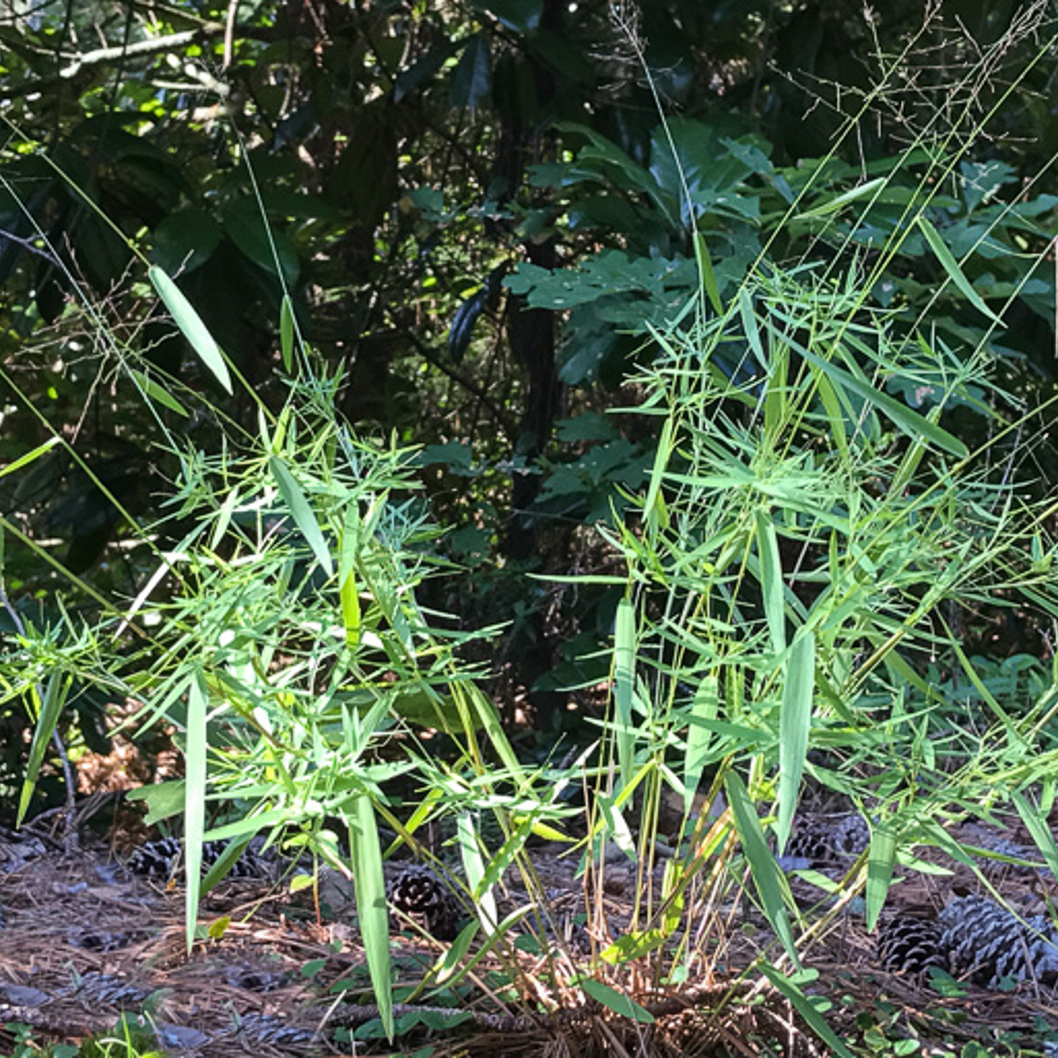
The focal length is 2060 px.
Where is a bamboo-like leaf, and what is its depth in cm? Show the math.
Position in the image: (194, 803)
Opposite edges: (190, 949), (199, 673)
Size in pixels = √((199 - 190)² + (949 - 673)²) = 276 px
Physical size ≈ 12.6 cm
Depth = focal length × physical size / size in pixels = 2060 × 12.6 / 276 = 94.0 cm
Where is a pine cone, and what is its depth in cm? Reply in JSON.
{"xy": [1001, 943], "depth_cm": 140.4}
